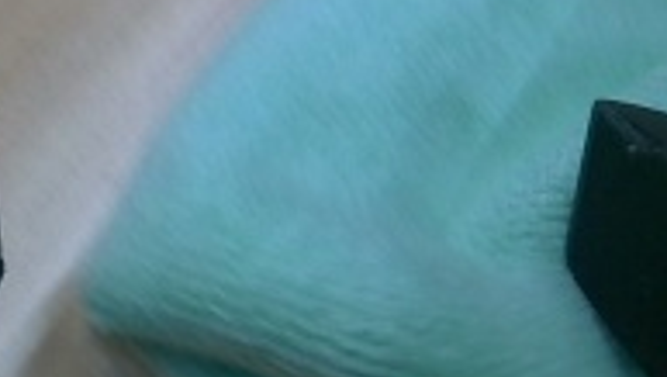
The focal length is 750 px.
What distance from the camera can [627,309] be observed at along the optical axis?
9.3 centimetres

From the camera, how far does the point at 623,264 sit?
94mm

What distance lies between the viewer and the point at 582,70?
0.130 m

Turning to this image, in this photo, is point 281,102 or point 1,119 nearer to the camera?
point 281,102

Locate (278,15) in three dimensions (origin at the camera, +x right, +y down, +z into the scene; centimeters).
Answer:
(-0.9, -2.8, 11.8)

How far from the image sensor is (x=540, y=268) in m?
0.105

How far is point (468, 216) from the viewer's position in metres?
0.109

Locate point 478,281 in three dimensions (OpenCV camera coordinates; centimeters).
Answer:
(1.8, 1.2, 9.9)

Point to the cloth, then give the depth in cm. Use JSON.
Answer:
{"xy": [406, 205], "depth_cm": 10.7}

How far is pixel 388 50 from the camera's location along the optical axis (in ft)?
0.382

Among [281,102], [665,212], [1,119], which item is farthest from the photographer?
[1,119]

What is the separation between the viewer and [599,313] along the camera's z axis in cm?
9.8

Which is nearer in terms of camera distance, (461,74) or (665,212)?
(665,212)

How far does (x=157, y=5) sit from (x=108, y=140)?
0.032 metres

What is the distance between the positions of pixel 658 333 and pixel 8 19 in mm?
125

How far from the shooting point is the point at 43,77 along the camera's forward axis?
14.0 centimetres
